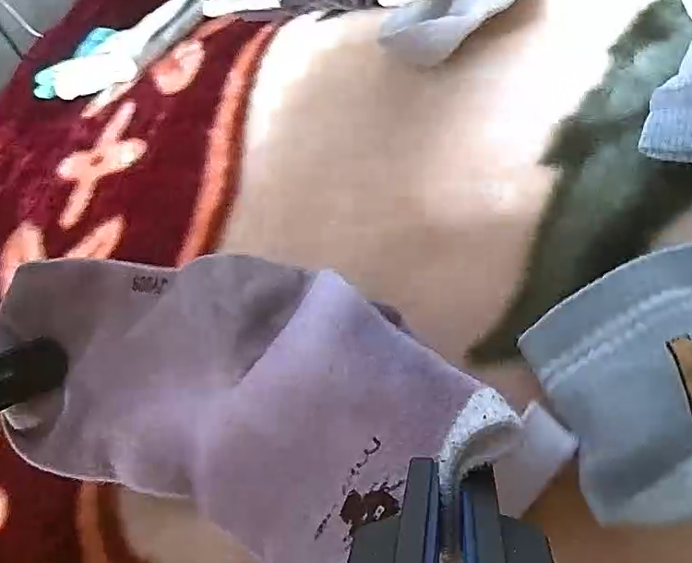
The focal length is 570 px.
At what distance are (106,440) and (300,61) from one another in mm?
237

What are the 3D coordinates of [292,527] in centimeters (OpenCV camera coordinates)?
(-1.7, 6.7, 14.6)

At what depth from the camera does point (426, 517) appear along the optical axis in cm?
9.4

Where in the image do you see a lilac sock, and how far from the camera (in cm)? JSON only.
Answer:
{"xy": [262, 391], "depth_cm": 16.3}

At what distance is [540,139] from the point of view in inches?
8.84

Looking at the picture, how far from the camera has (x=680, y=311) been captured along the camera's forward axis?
6.14 inches

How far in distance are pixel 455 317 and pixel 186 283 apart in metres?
0.099

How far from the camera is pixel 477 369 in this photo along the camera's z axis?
19.8cm

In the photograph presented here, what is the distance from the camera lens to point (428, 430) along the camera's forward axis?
0.132 meters

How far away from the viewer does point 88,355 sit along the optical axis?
0.666 ft

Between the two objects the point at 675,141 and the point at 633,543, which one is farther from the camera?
the point at 675,141

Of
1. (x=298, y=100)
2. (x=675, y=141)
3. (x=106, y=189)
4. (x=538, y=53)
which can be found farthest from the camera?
(x=106, y=189)

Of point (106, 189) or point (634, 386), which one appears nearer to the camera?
point (634, 386)

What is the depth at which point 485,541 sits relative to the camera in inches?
3.40

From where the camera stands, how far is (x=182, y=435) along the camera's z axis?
178 mm

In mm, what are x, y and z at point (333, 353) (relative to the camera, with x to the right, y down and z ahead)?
(-4, 20, 154)

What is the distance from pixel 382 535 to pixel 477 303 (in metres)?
0.128
